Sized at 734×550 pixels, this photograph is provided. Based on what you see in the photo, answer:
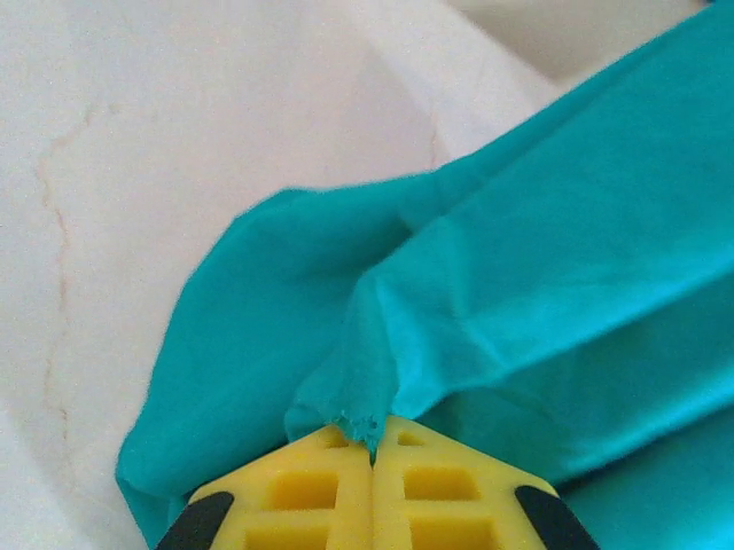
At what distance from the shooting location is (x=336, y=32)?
417mm

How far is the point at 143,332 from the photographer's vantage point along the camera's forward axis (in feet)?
0.74

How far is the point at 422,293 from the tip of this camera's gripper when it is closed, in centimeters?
3.4

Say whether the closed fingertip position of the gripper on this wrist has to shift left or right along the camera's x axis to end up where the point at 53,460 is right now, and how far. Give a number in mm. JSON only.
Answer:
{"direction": "left", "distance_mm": 134}

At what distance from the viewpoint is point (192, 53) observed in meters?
0.34

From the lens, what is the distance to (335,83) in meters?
0.38

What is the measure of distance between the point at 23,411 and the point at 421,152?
310 millimetres

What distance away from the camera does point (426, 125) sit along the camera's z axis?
39.5cm

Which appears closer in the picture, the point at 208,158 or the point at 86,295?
the point at 86,295

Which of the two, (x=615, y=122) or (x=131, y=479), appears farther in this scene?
(x=131, y=479)

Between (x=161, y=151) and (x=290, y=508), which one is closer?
(x=290, y=508)

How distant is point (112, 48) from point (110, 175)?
0.11 m

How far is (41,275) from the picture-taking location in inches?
8.74

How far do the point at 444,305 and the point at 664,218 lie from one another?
0.05 meters

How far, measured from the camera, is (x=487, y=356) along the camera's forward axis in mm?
100

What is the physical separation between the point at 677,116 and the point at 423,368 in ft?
0.24

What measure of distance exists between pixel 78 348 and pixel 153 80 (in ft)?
0.64

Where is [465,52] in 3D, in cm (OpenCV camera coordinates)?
(10.5, -24.1, 48.5)

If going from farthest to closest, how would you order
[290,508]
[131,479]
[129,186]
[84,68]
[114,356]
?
[84,68] → [129,186] → [114,356] → [131,479] → [290,508]

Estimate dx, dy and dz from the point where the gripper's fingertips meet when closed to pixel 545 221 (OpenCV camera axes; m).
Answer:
(0.037, -0.046, 0.004)

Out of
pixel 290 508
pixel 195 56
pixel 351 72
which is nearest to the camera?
pixel 290 508

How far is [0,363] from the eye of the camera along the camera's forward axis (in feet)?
0.65

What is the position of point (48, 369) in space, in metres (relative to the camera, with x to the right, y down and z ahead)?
(-0.145, 0.043, 0.203)

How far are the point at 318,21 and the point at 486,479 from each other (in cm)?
44.3

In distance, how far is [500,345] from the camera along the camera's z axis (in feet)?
0.32

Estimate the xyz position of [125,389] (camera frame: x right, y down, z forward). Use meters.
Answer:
(-0.114, 0.054, 0.211)

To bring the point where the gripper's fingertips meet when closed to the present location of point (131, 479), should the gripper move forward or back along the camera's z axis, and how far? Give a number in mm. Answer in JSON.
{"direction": "forward", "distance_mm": 90}
